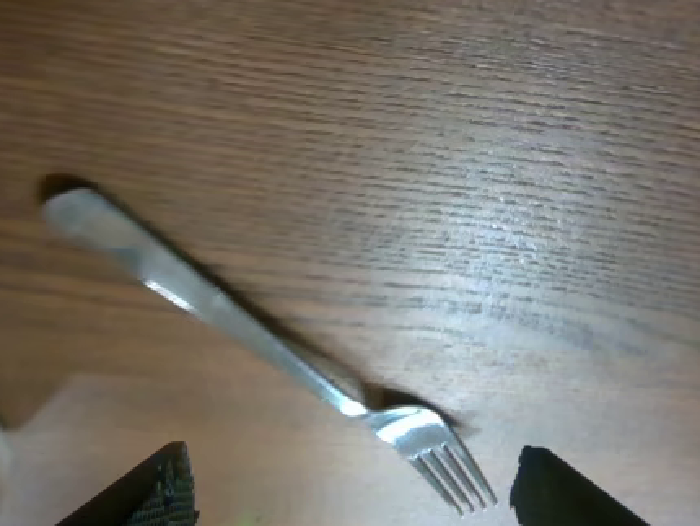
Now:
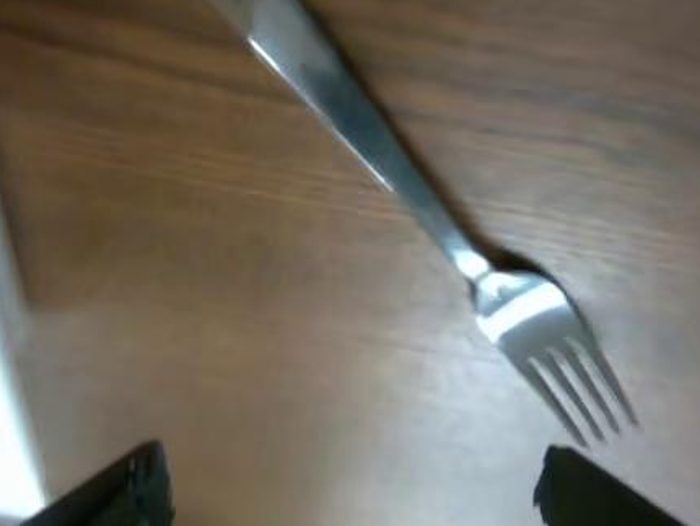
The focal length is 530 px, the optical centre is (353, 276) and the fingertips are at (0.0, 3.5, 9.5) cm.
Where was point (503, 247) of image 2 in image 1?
[383, 387]
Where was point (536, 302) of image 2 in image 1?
[416, 421]
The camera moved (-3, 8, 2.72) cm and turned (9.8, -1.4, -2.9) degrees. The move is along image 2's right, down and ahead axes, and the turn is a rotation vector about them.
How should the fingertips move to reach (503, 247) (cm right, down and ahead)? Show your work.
Match in image 1: (383, 387)
Lens distortion: small
Corrected for the turn = (383, 387) rotated by (-9.8, 1.4, 2.9) degrees = (390, 488)
Shift in y = 488 - 247 = 241 px
Pixels from centre = 488 - 276 = 212 px
Depth = (focal length · move down - pixels from centre · move ahead) / shift = (530 · 8 - 212 · 2.72) / 241 = (4240 - 576.64) / 241 = 3663.36 / 241 = 15.2 cm
Right of the camera = (x - centre x) · depth / focal length = (503 - 353) · 15.2 / 530 = 4.3 cm
Down from the camera = (y - centre y) · depth / focal length = (247 - 276) · 15.2 / 530 = -0.8 cm
Offset = (right, down, depth) - fingertips = (4.3, -0.8, 15.2) - (0.0, 3.5, 9.5) = (4.3, -4.3, 5.7) cm
Would the fingertips close on that exact spot? no
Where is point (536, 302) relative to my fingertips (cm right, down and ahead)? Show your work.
Match in image 1: (416, 421)
Lens distortion: small
Corrected for the turn = (416, 421) rotated by (-9.8, 1.4, 2.9) degrees = (423, 529)
Shift in y = 529 - 302 = 227 px
Pixels from centre = 529 - 276 = 253 px
Depth = (focal length · move down - pixels from centre · move ahead) / shift = (530 · 8 - 253 · 2.72) / 227 = (4240 - 688.16) / 227 = 3551.84 / 227 = 15.6 cm
Right of the camera = (x - centre x) · depth / focal length = (536 - 353) · 15.6 / 530 = 5.4 cm
Down from the camera = (y - centre y) · depth / focal length = (302 - 276) · 15.6 / 530 = 0.8 cm
Offset = (right, down, depth) - fingertips = (5.4, 0.8, 15.6) - (0.0, 3.5, 9.5) = (5.4, -2.7, 6.1) cm
Would the fingertips close on that exact spot? no
